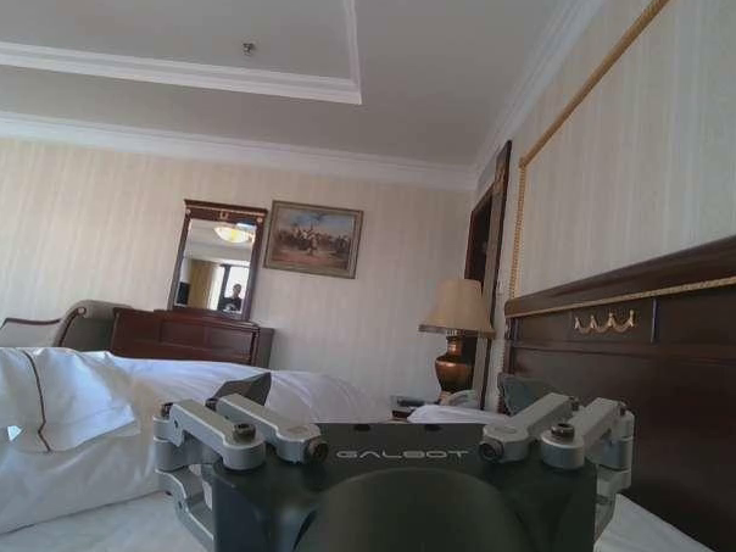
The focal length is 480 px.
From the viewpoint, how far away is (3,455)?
2.260 feet

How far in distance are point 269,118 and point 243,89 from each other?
44.5 cm

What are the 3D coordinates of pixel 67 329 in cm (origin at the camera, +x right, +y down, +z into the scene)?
(-214.7, 38.3, 336.4)

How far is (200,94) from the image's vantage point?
11.288 ft

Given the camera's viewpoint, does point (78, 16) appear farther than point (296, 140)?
No

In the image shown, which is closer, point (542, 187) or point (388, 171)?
point (542, 187)

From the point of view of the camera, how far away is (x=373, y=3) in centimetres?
226.2

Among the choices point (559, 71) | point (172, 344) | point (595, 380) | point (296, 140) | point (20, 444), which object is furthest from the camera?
point (296, 140)

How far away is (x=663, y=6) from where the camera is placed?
1.315 meters

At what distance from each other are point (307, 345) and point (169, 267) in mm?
1392

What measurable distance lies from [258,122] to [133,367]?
301.1 cm

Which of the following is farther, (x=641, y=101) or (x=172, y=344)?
(x=172, y=344)

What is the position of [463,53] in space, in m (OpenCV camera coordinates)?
(0.518, -1.212, 2.577)

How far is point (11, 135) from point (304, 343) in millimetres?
3333

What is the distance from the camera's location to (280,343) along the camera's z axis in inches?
158.93

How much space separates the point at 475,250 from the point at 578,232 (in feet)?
7.336

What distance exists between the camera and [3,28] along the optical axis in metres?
3.094

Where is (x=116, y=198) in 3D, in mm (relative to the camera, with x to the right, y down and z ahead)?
(-2259, -701, 4228)

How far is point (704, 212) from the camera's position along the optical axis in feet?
3.335

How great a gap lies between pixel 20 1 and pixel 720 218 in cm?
365.7

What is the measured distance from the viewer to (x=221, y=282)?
4079mm

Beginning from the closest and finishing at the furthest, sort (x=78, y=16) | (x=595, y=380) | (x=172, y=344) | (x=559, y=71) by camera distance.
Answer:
(x=595, y=380) → (x=559, y=71) → (x=78, y=16) → (x=172, y=344)

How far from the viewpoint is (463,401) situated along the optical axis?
2323mm
